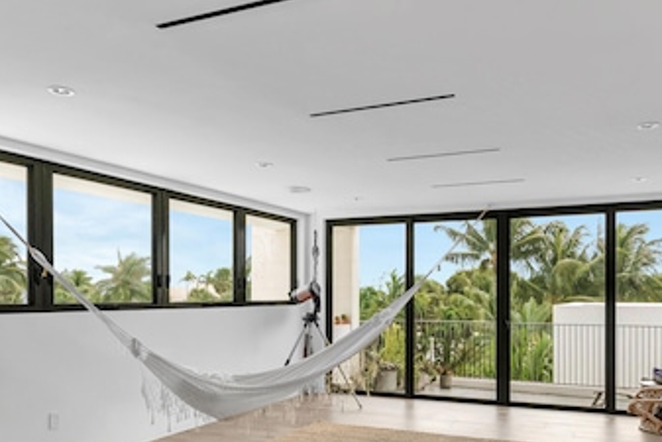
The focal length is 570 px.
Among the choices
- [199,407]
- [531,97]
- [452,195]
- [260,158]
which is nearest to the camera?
[531,97]

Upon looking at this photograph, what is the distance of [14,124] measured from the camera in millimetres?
3424

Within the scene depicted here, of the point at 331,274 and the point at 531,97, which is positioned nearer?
the point at 531,97

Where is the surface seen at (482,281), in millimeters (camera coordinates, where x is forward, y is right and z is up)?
(5985, 1631, -655)

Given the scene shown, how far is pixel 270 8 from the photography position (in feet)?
6.39

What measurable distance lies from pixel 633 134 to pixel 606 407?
2.99 metres

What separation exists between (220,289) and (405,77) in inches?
136

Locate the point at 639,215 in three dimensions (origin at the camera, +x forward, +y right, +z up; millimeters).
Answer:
(5156, 2892, 57)

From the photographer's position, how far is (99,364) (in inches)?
162

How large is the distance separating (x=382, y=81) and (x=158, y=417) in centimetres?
335

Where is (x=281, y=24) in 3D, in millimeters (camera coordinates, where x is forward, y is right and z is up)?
(2051, -152, 646)

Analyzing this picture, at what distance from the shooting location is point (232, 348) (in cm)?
533

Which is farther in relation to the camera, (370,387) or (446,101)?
(370,387)

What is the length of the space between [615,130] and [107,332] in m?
3.58

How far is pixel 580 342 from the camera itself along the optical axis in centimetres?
563

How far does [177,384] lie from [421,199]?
10.3ft

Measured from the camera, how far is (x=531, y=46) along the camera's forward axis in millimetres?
2137

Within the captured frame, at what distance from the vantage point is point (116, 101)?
116 inches

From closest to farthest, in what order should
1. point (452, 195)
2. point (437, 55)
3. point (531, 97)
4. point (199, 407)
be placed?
point (437, 55), point (531, 97), point (199, 407), point (452, 195)

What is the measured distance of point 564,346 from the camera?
18.6 feet

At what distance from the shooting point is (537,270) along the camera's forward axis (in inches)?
223

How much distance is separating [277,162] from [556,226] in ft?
9.91

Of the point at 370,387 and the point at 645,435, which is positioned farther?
the point at 370,387
